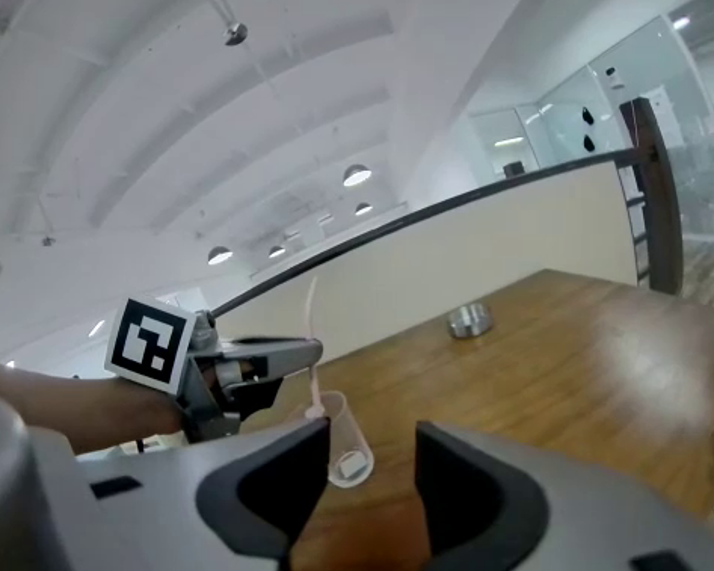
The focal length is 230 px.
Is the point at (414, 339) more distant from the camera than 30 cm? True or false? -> True
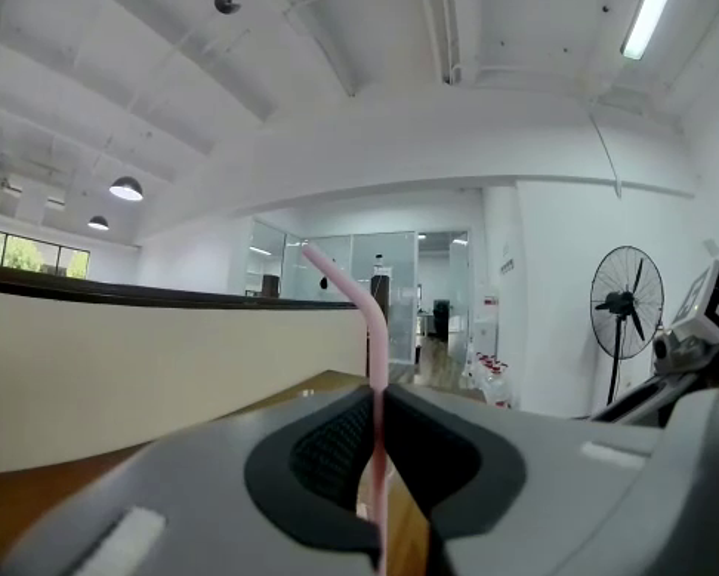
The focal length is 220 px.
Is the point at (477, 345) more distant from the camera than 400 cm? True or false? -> False
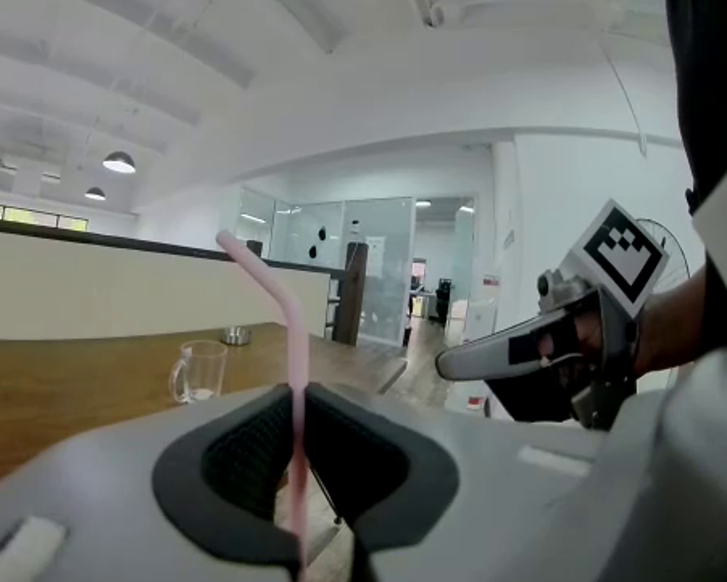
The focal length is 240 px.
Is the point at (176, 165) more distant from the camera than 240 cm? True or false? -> True
